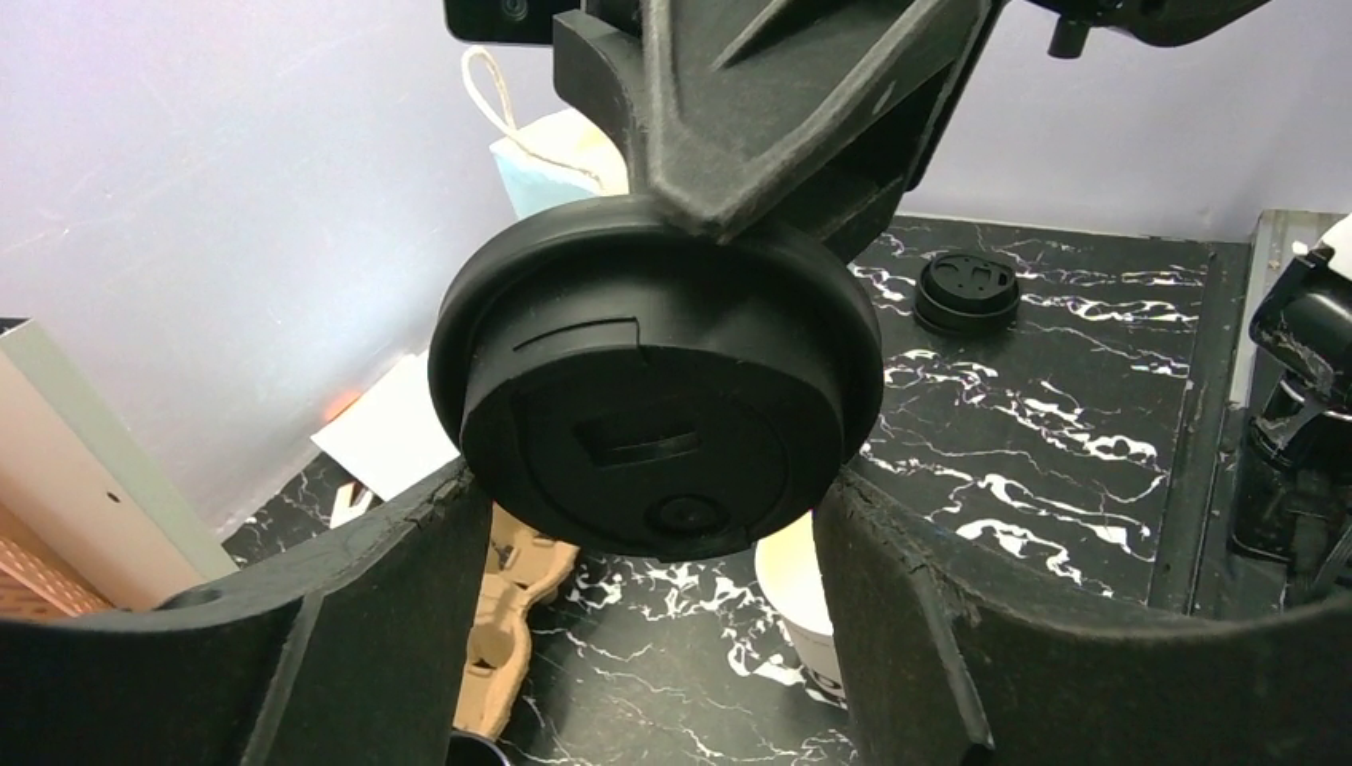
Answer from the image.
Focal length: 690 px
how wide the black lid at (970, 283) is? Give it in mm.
approx. 84 millimetres

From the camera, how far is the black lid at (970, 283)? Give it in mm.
approx. 599 millimetres

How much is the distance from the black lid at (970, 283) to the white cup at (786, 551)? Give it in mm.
approx. 348 millimetres

